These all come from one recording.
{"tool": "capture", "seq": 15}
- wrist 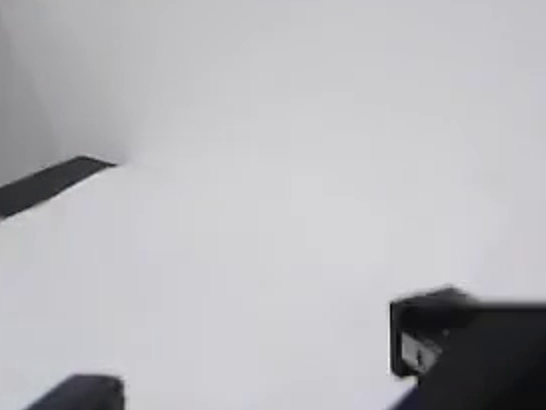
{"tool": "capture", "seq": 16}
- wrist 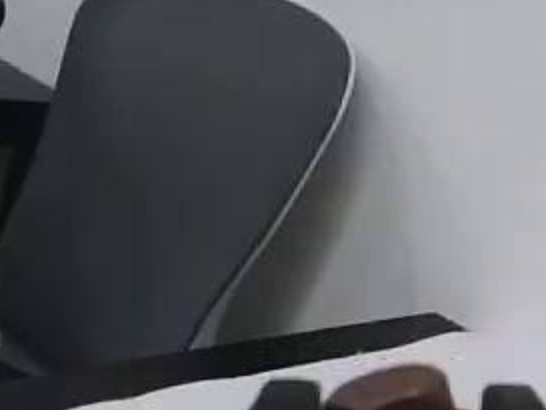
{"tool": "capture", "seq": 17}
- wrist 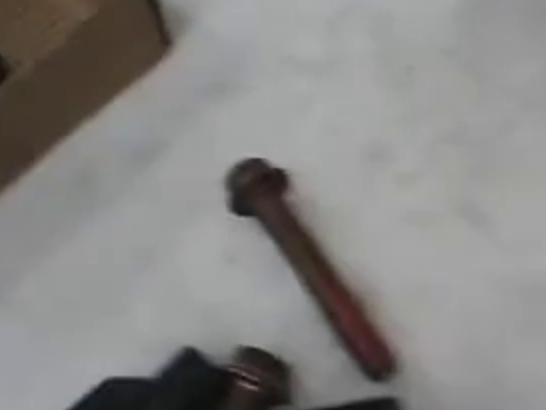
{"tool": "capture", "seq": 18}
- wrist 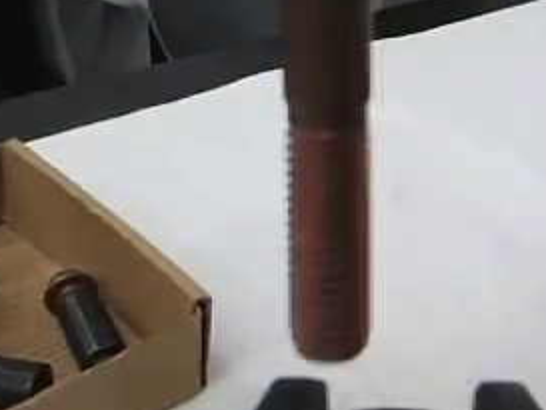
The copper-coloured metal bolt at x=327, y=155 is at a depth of 10.2 cm.
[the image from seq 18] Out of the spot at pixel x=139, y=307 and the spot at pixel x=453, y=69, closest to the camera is the spot at pixel x=139, y=307.
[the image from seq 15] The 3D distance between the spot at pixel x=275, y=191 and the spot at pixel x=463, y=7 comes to 24.7 cm.
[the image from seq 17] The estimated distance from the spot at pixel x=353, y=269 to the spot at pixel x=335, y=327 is 2.2 cm.
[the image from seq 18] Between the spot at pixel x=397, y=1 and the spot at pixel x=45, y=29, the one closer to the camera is the spot at pixel x=397, y=1.
